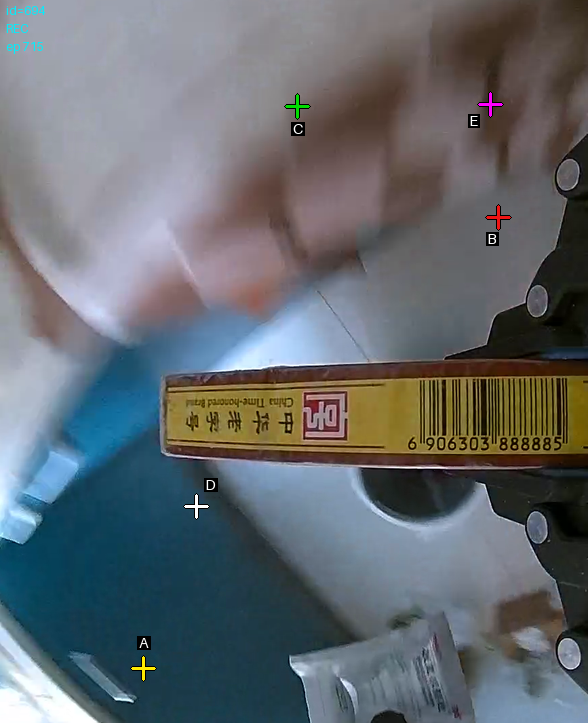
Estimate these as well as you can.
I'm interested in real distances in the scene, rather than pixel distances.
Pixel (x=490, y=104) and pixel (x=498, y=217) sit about 63 cm from each other.
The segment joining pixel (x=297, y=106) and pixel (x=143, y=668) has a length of 92 cm.
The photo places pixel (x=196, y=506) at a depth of 105 cm.
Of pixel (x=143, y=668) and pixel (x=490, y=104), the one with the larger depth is pixel (x=143, y=668).
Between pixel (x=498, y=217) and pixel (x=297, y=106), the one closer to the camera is pixel (x=297, y=106).
